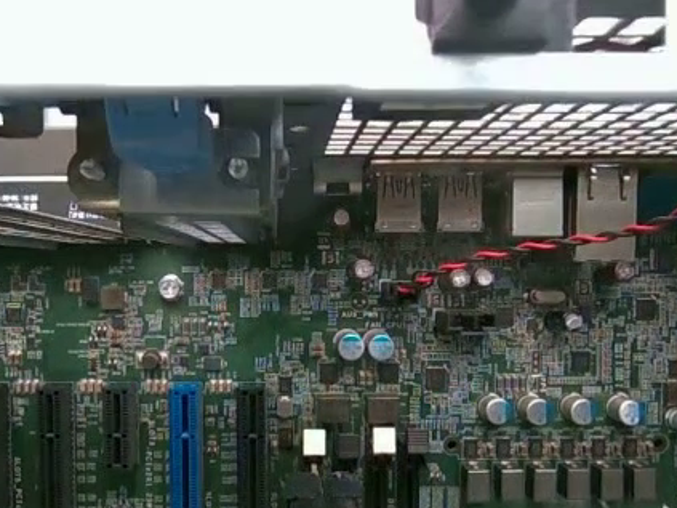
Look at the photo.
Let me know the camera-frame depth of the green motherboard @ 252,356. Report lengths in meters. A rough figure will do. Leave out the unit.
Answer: 0.20
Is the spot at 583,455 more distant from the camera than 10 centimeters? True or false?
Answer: True.
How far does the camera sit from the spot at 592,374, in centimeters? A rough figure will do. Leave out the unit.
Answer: 20
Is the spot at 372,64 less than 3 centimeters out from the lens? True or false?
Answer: False.
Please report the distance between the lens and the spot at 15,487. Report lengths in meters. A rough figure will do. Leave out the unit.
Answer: 0.19
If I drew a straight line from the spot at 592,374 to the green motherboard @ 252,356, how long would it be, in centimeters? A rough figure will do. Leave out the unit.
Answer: 11
